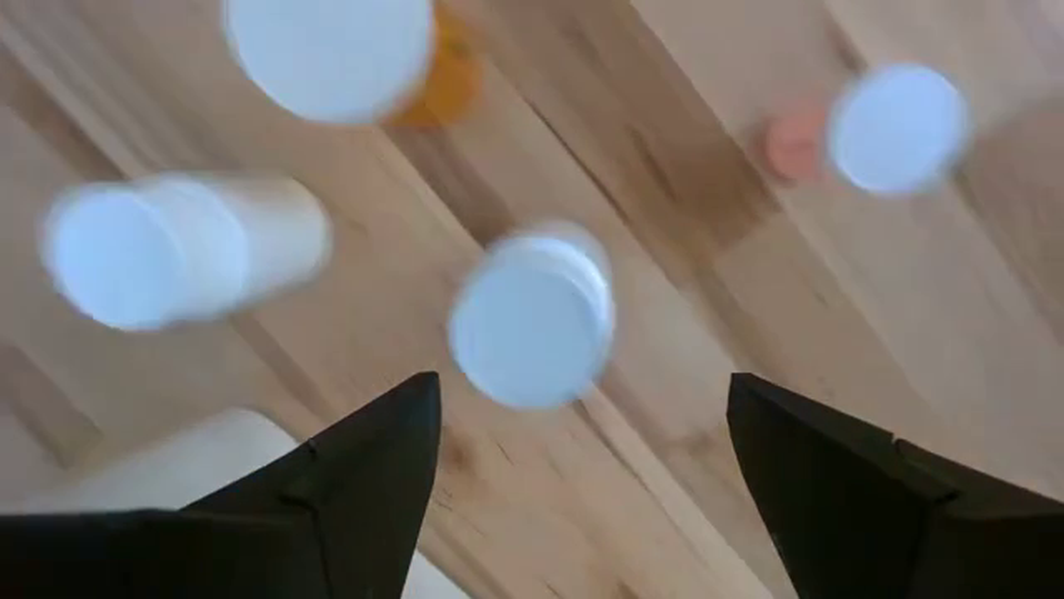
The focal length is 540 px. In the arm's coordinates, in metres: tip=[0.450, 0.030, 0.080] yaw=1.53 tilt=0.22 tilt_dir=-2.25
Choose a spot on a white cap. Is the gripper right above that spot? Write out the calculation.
White cap: pixel (900, 115)
Spot straight below the gripper: (598, 368)
Error right in the picture ≈ 0.061 m
Error up in the picture ≈ 0.056 m
Picture right, in the arm's axes = (cos(yaw), sin(yaw)) = (cos(1.53), sin(1.53)) = (0.041, 0.999)
Picture up, in the arm's axes = (-sin(yaw), cos(yaw)) = (-0.999, 0.041)
Move = error right · picture right + error up · picture up = 0.061 · (0.041, 0.999) + 0.056 · (-0.999, 0.041) = (-0.053, 0.063) m
Target = tip + move = (0.450, 0.030) + (-0.053, 0.063) = (0.397, 0.093) m
Length of the move = √((-0.053)² + 0.063²) = 0.082 m
Lined up (within 0.02 m)? 0.082 ≥ 0.02, so no
